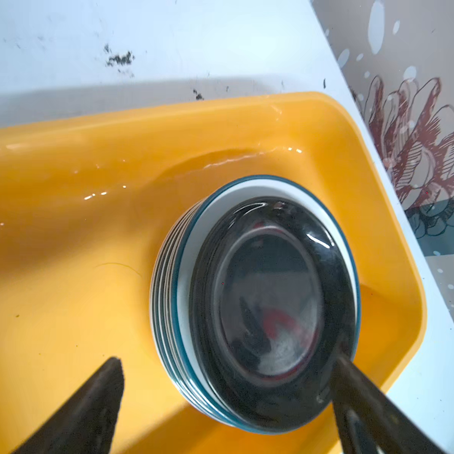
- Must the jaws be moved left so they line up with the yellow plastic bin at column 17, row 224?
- Yes
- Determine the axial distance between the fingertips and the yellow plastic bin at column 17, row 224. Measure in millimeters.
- Approximately 96mm
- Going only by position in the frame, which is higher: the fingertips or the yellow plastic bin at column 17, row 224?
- The yellow plastic bin at column 17, row 224
